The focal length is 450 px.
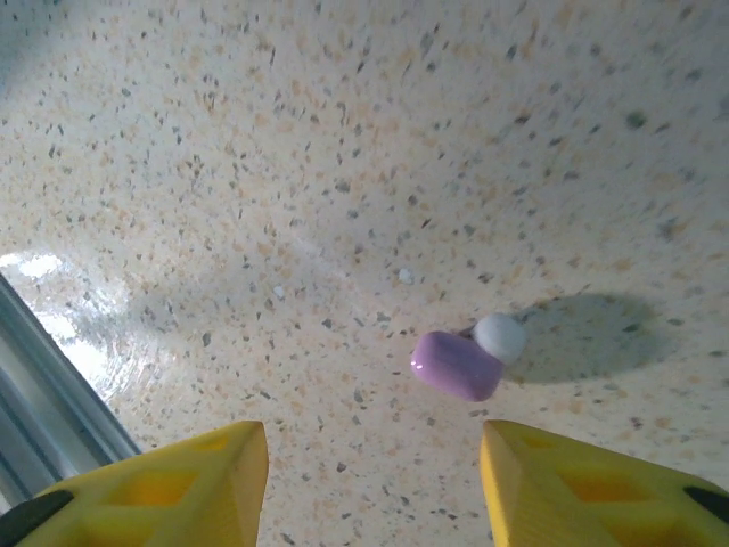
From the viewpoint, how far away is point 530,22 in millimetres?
99

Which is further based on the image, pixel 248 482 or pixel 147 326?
pixel 147 326

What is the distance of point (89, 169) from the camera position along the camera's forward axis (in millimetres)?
165

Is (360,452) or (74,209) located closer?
(360,452)

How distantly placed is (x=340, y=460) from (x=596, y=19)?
5.16 inches

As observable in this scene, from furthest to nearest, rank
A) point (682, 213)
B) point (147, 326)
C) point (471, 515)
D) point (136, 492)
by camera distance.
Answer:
point (147, 326) > point (471, 515) > point (682, 213) > point (136, 492)

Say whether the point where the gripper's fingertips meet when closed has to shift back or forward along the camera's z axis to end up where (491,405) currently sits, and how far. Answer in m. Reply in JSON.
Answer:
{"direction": "forward", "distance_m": 0.021}

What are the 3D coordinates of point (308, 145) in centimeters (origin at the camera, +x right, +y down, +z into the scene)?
(-1.6, -3.8, 12.6)

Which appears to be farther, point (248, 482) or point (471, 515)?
point (471, 515)

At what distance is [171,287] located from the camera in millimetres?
156

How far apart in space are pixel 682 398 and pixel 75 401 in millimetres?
217

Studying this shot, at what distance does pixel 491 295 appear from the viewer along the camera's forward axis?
0.11m

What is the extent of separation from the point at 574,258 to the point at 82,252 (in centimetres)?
17.4

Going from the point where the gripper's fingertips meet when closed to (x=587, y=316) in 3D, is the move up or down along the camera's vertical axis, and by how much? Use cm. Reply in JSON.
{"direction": "up", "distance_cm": 2.6}

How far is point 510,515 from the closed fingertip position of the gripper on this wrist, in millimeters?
30

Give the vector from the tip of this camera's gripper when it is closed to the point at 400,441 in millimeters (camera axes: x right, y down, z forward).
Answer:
(8, 12, 33)

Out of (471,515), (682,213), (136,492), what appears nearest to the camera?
(136,492)

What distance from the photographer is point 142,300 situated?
162 mm

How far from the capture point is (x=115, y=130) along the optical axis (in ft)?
0.52

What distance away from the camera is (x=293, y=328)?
13.6 centimetres

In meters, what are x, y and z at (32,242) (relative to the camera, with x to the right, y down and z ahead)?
(-0.141, -0.015, 0.186)

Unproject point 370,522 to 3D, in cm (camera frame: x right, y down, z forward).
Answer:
(0.1, 7.4, 13.4)

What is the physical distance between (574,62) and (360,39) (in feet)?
0.17

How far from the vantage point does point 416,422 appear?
123 mm

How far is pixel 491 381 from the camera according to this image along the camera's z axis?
0.11 m

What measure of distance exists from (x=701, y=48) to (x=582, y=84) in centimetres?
2.1

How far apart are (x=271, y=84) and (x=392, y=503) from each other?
0.13 meters
